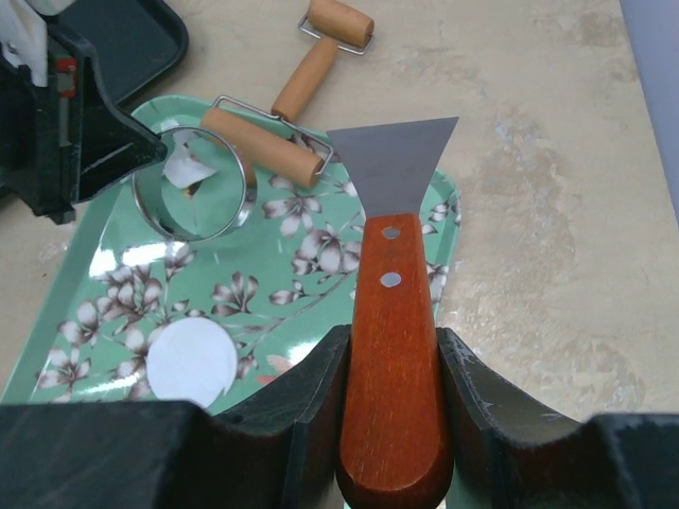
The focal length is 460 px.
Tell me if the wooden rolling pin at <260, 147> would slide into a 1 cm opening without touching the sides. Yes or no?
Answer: no
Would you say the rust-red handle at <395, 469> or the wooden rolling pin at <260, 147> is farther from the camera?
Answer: My answer is the wooden rolling pin.
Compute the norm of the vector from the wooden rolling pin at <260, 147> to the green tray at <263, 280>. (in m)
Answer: I get 0.112 m.
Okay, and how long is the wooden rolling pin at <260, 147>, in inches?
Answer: close to 4.3 in
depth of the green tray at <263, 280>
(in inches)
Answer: Around 15.5 in.
